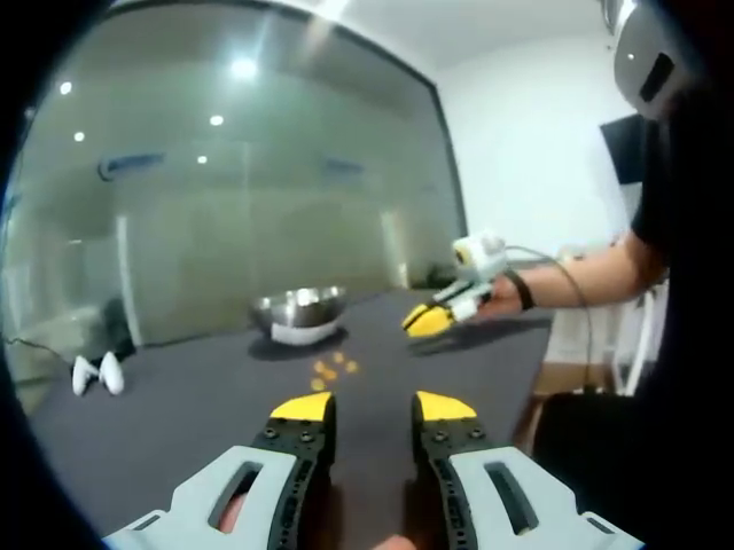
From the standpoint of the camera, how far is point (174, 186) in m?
0.50

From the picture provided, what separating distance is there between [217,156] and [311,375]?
2.351 feet

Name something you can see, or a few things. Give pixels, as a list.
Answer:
- table (172,413)
- stainless steel bowl (301,305)

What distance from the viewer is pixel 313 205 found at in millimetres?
845

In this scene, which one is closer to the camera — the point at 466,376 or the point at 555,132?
the point at 466,376

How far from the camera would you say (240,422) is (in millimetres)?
197

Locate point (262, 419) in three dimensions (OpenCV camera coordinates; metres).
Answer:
(-0.118, 0.150, 0.205)

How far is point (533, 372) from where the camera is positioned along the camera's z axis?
22.6 cm

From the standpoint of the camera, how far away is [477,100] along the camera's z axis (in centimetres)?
126.1

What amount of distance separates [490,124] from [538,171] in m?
0.46

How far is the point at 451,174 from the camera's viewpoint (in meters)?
1.50

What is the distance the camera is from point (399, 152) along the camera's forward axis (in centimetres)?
115.7

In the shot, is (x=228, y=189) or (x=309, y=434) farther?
(x=228, y=189)

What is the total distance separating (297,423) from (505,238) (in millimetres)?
1599

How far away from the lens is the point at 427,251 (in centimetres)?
129.4

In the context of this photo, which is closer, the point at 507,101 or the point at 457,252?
the point at 457,252

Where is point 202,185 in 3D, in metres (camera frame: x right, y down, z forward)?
(-0.518, -0.283, 0.561)

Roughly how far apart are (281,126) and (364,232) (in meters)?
0.55
